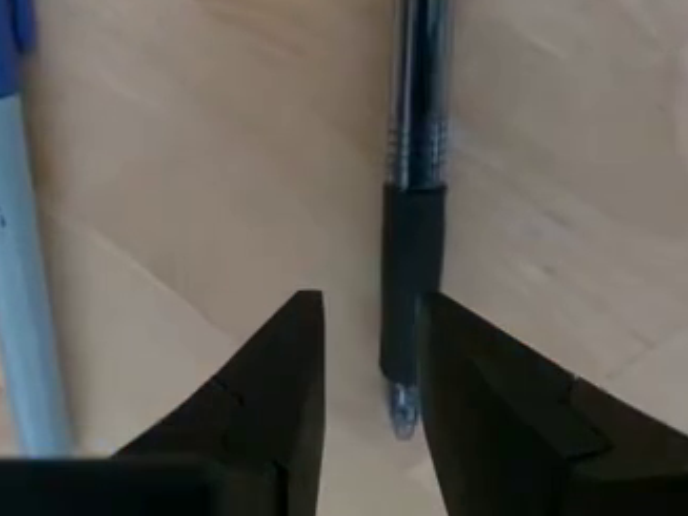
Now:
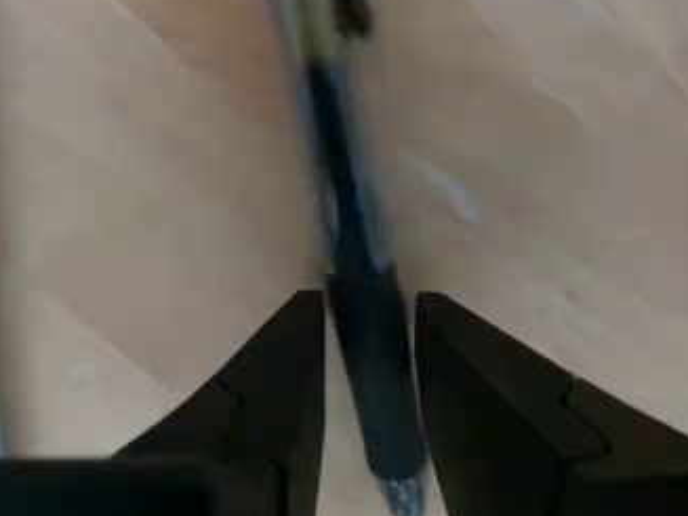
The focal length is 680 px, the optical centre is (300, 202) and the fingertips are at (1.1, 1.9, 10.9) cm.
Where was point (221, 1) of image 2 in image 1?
out of view
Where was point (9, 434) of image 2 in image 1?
[66, 359]
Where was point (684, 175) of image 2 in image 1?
[654, 108]
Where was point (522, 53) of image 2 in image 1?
[504, 0]
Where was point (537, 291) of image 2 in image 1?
[531, 215]
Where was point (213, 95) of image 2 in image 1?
[237, 44]
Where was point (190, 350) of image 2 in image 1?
[230, 276]
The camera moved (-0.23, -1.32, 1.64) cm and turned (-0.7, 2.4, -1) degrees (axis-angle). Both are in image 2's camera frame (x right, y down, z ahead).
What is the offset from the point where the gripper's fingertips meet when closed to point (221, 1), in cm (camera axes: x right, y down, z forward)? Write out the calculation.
Match in image 1: out of view, so can't triangulate
Estimated depth ≈ 9.9 cm
Right of the camera = (x - centre x) · depth / focal length = (221 - 300) · 9.9 / 680 = -1.2 cm
Down from the camera = (y - centre y) · depth / focal length = (1 - 202) · 9.9 / 680 = -2.9 cm
From the fingertips = (right, down, depth) - fingertips = (-1.2, -2.9, 9.9) - (1.1, 1.9, 10.9) = (-2.3, -4.8, -1.0) cm
Is that point where the fingertips would close? no
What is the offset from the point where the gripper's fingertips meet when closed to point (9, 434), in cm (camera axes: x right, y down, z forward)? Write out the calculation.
Match in image 1: (66, 359)
Lens distortion: small
Corrected for the turn = (66, 359) rotated by (0.7, -2.4, 1) degrees = (32, 348)
Shift in y = 348 - 434 = -86 px
Pixels from centre = 348 - 202 = 146 px
Depth = (focal length · move down - pixels from centre · move ahead) / shift = (680 · (-1.32) - 146 · 1.64) / (-86) = (-897.6 - 239.44) / (-86) = -1137.04 / (-86) = 13.2 cm
Right of the camera = (x - centre x) · depth / focal length = (9 - 300) · 13.2 / 680 = -5.6 cm
Down from the camera = (y - centre y) · depth / focal length = (434 - 202) · 13.2 / 680 = 4.5 cm
From the fingertips = (right, down, depth) - fingertips = (-5.6, 4.5, 13.2) - (1.1, 1.9, 10.9) = (-6.7, 2.6, 2.3) cm
Is that point where the fingertips would close? no
